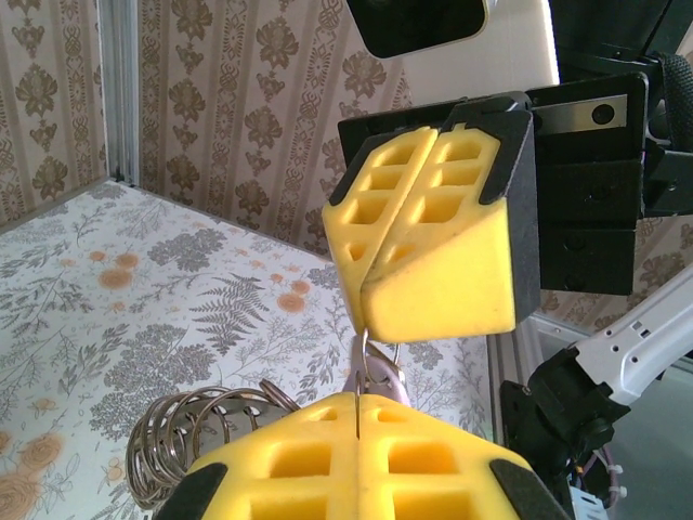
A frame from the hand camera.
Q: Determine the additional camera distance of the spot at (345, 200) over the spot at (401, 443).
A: 4.7cm
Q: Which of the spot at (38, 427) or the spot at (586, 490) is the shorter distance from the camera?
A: the spot at (38, 427)
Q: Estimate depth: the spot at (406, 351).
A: 60.4cm
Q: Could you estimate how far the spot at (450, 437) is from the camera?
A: 7.1cm
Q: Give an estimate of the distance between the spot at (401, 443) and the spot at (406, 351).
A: 54.7cm
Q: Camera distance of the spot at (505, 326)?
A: 10.2cm
